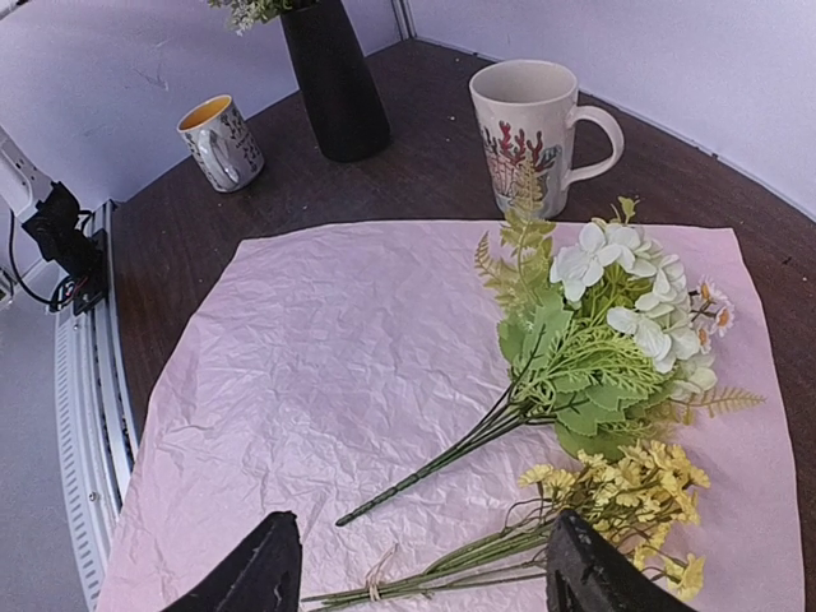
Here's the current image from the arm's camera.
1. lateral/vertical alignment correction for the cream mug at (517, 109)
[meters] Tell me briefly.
Translate 0.077 meters right and 0.102 meters up.
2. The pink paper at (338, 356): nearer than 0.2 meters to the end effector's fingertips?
No.
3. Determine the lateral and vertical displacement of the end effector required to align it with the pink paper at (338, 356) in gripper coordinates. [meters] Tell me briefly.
The gripper should go 0.067 meters left and 0.099 meters down.
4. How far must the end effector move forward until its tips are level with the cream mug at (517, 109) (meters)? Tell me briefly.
About 0.278 meters, forward only.
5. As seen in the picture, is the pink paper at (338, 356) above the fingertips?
Yes.
